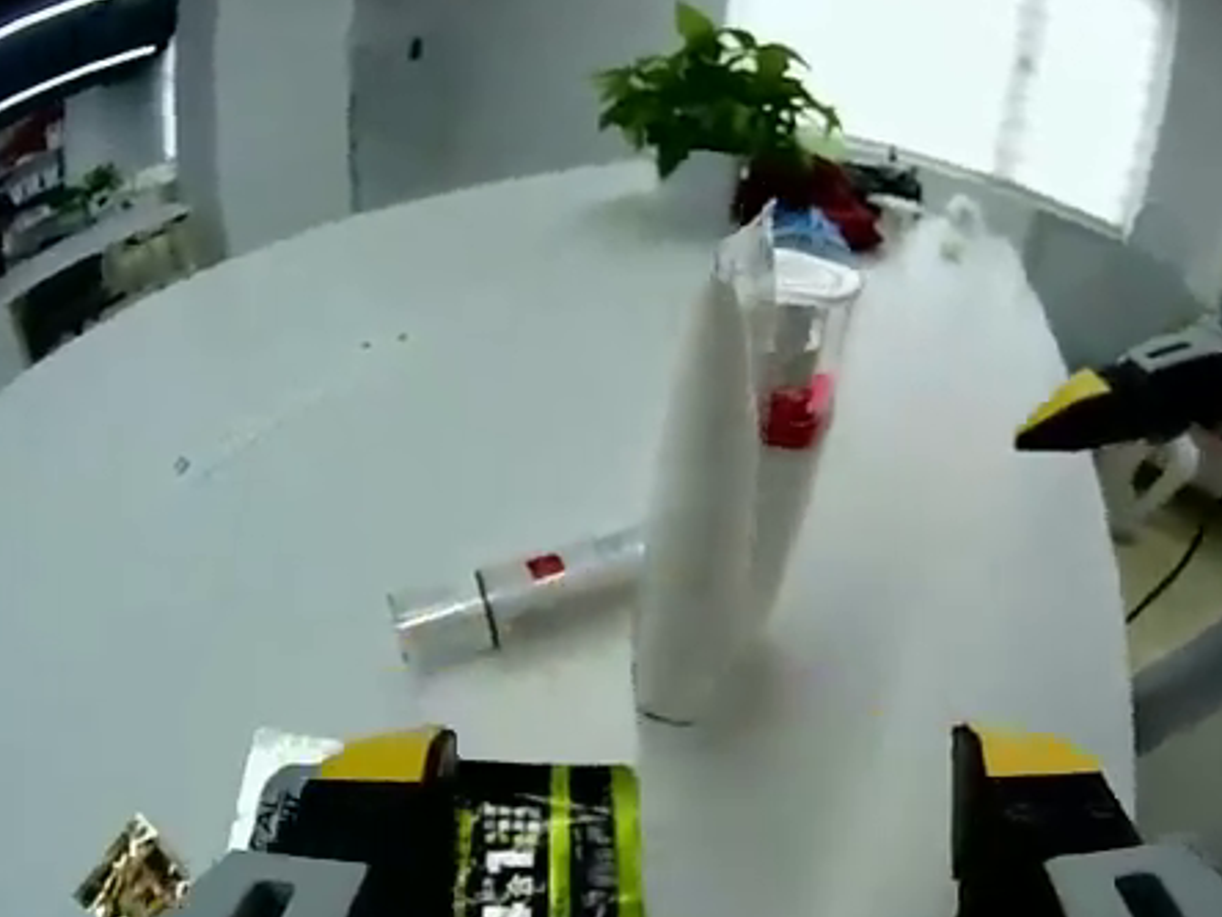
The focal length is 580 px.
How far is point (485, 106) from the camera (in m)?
2.188
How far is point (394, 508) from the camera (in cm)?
29.6
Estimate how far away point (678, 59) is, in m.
0.734
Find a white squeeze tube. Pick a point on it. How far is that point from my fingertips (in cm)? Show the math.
Where the fingertips would meet: at (675, 710), depth ~ 12.4 cm
White squeeze tube: at (694, 593), depth ~ 14.4 cm
Forward = object depth - fingertip depth = 14.4 - 12.4 = 2.0 cm
Right of the fingertips ~ 0.5 cm
Down from the fingertips ~ -2.4 cm
Distance = sqrt(forward**2 + right**2 + down**2) = sqrt(2.0**2 + 0.5**2 + (-2.4)**2) = 3.2 cm
